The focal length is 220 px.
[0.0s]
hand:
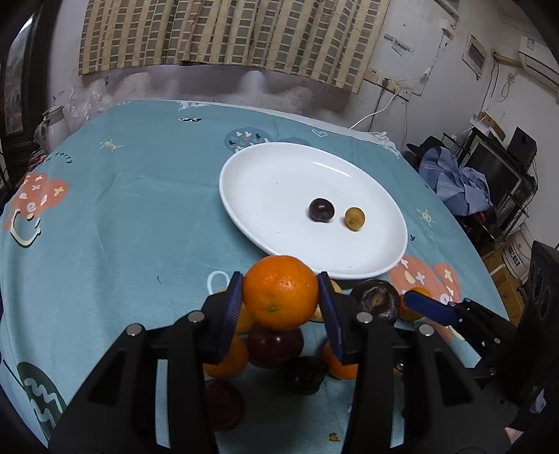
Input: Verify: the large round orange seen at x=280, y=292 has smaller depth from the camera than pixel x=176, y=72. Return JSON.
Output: {"answer": true}
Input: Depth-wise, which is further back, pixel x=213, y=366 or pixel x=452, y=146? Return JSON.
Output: {"answer": "pixel x=452, y=146"}
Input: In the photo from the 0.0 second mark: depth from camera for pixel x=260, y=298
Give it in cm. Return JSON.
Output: {"answer_cm": 10.2}
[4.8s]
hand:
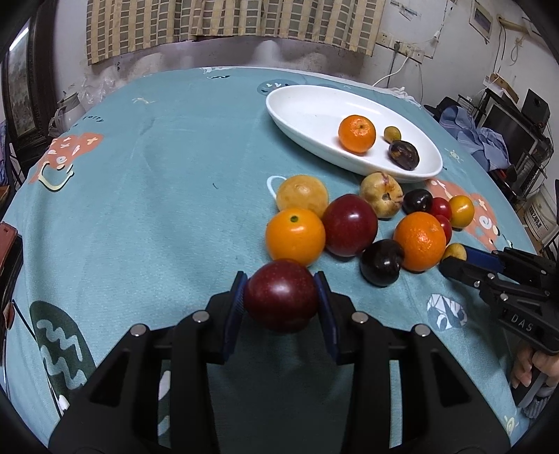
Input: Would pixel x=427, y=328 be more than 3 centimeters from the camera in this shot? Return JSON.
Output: {"answer": true}
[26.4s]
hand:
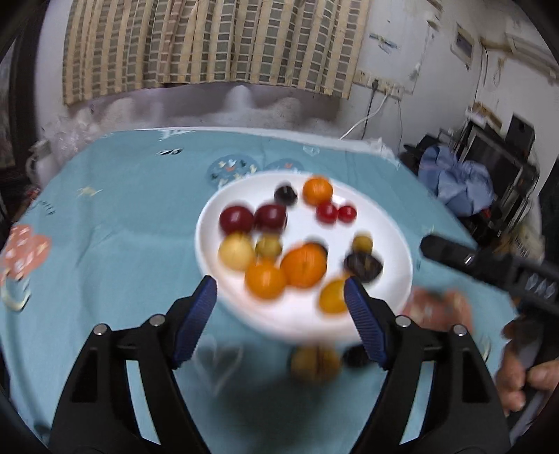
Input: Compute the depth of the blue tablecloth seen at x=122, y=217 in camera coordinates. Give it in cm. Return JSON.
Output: {"answer_cm": 23.5}
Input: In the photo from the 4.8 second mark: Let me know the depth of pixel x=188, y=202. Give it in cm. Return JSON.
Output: {"answer_cm": 15.9}
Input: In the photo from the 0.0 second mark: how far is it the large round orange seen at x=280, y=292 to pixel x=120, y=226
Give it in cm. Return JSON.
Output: {"answer_cm": 19.3}
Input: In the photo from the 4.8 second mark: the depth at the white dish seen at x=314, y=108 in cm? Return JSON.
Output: {"answer_cm": 30.0}
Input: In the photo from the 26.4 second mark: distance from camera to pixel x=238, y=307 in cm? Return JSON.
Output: {"answer_cm": 15.3}
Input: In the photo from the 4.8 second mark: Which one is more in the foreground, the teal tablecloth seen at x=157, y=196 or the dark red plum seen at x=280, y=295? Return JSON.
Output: {"answer": "dark red plum"}
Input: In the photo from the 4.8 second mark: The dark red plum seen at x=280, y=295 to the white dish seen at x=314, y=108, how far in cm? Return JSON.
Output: {"answer_cm": 30.1}
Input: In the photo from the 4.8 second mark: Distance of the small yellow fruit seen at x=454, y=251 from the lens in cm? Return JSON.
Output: {"answer_cm": 13.8}
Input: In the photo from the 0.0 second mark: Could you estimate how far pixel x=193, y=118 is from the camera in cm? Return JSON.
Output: {"answer_cm": 40.0}
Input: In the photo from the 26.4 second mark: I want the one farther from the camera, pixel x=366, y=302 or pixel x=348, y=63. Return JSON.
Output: {"answer": "pixel x=348, y=63"}
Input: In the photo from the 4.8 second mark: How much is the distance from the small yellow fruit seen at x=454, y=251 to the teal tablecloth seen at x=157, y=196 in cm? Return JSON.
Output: {"answer_cm": 25.8}
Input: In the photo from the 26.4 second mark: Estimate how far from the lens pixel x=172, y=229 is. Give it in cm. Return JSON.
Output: {"answer_cm": 24.1}
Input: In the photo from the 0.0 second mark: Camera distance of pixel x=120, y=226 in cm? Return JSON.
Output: {"answer_cm": 18.4}
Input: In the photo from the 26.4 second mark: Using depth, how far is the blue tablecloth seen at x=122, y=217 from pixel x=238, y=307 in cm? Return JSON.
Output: {"answer_cm": 21.0}
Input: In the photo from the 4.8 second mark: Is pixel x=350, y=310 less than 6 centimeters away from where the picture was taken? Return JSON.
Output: {"answer": false}
